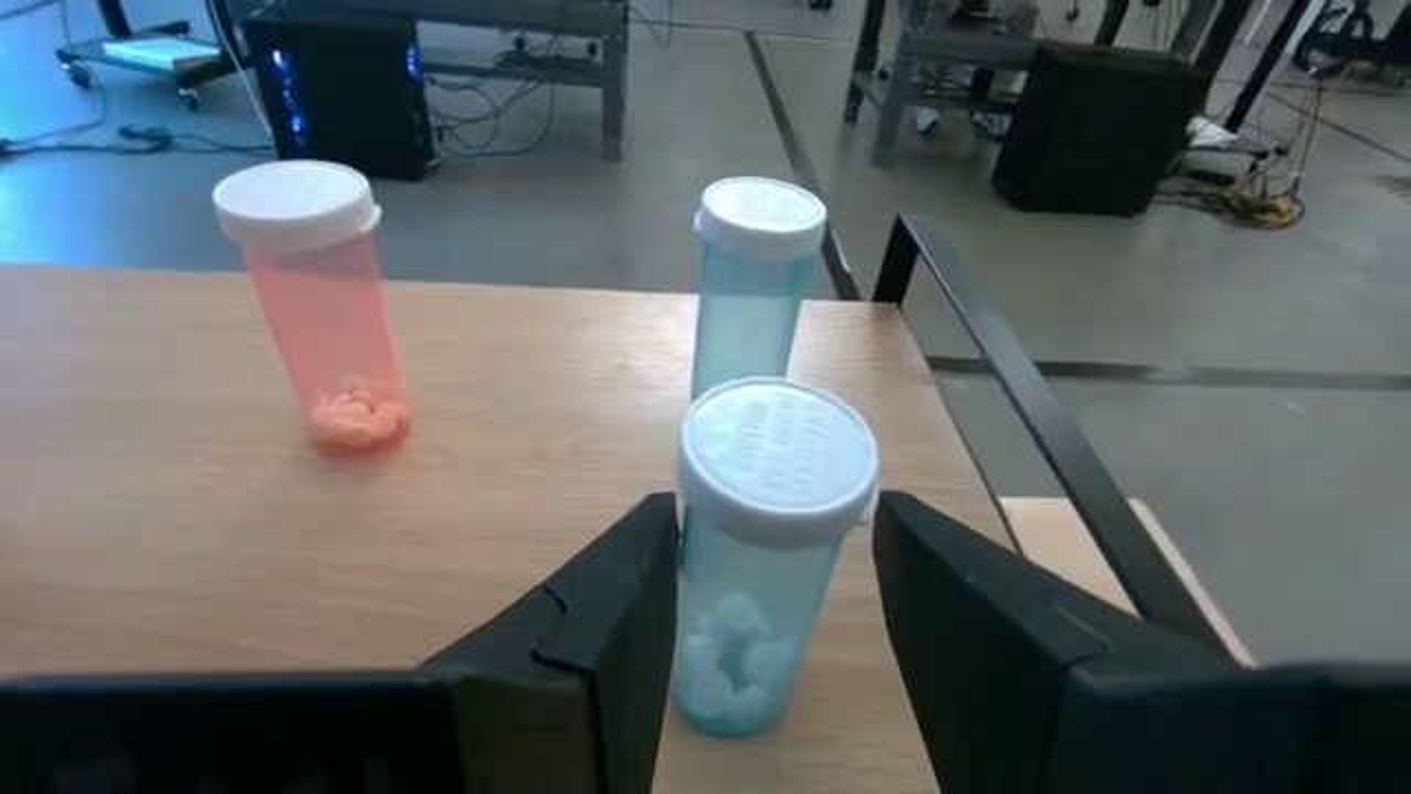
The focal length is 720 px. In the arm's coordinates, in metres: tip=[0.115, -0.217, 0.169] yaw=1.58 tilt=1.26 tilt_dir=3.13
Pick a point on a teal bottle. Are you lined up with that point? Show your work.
Teal bottle: at (759, 550)
Spot straight below the gripper: (789, 520)
Offset right in the picture ≈ -0.006 m
Offset up in the picture ≈ -0.014 m
Picture right, in the arm's axes = (cos(yaw), sin(yaw)) = (cos(1.58), sin(1.58)) = (-0.009, 1.000)
Picture up, in the arm's axes = (-sin(yaw), cos(yaw)) = (-1.000, -0.009)
Move = offset right · picture right + offset up · picture up = -0.006 · (-0.009, 1.000) + (-0.014) · (-1.000, -0.009) = (0.014, -0.006) m
Goal = tip + move = (0.115, -0.217) + (0.014, -0.006) = (0.129, -0.223) m
Distance to move = √(0.014² + (-0.006)²) = 0.015 m
Lined up (within 0.02 m)? 0.015 < 0.02, so yes
